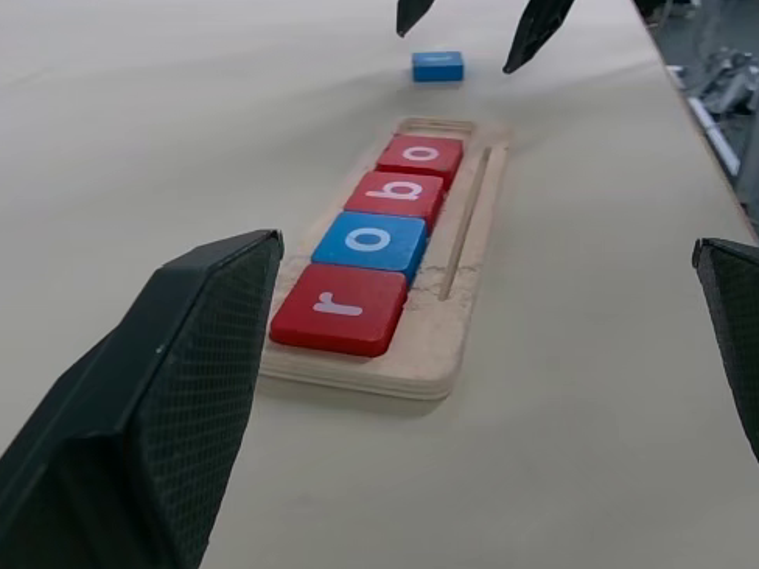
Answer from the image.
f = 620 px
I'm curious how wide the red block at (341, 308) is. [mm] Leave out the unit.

31

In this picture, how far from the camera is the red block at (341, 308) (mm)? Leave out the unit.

162

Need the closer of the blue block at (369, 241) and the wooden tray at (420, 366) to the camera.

wooden tray

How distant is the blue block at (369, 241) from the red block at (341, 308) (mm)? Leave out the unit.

32

